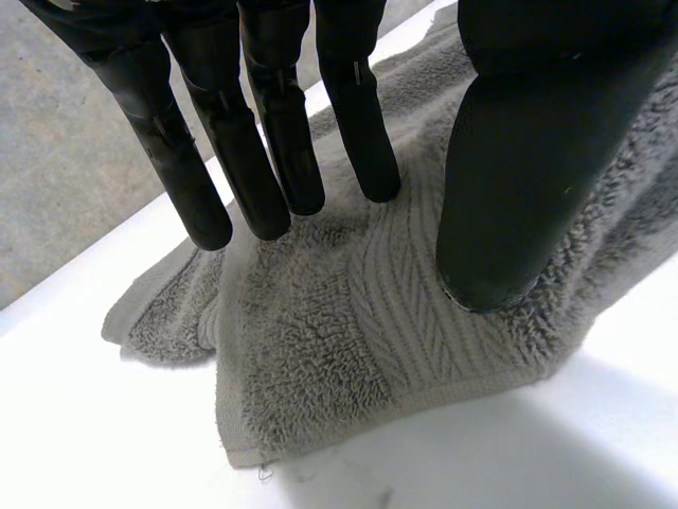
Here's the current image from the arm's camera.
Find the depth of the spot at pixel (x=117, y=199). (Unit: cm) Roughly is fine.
59

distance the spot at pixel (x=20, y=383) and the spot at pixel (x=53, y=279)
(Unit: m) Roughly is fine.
0.26

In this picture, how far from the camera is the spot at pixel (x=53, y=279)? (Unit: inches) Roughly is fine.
22

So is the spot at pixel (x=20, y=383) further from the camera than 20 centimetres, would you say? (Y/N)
Y

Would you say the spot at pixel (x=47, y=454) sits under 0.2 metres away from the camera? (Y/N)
N

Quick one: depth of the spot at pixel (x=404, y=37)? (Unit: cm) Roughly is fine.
64

